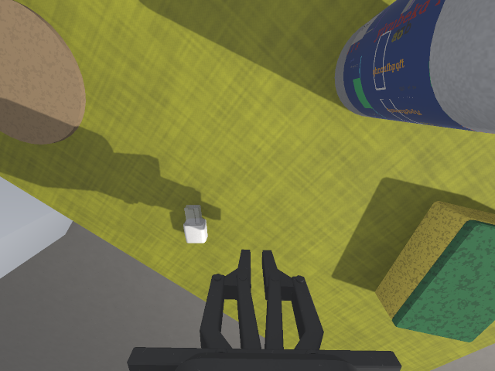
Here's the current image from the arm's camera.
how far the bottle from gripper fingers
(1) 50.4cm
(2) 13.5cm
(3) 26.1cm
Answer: 2
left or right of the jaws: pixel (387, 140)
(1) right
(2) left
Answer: 1
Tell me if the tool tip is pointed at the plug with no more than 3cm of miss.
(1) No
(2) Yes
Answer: 1
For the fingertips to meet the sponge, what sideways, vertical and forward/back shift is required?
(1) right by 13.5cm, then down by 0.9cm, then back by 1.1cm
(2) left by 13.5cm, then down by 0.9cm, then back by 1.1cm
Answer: 1
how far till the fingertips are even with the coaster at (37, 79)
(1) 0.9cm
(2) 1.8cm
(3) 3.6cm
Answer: 3
